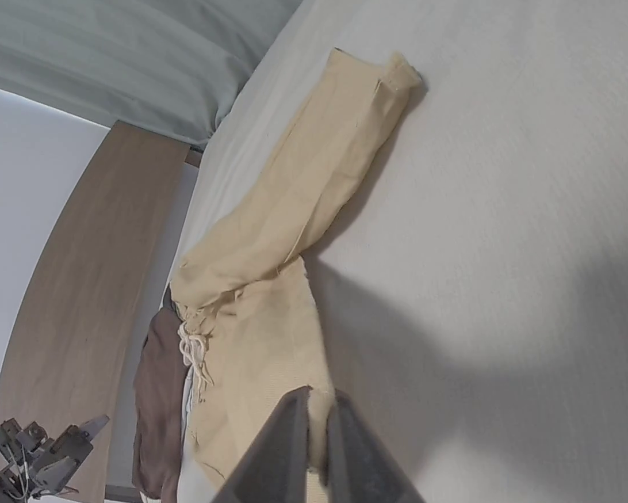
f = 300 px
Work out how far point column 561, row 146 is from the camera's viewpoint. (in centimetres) Approximately 10.0 cm.
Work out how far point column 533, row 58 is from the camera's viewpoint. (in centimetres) Approximately 11.6 cm.
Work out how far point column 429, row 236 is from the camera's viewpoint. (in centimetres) Approximately 15.5 cm.
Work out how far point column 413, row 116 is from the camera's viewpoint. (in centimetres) Approximately 19.0 cm.
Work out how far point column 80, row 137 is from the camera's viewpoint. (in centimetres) Approximately 111.2 cm.
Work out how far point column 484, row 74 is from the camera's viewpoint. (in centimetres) Approximately 14.4 cm.
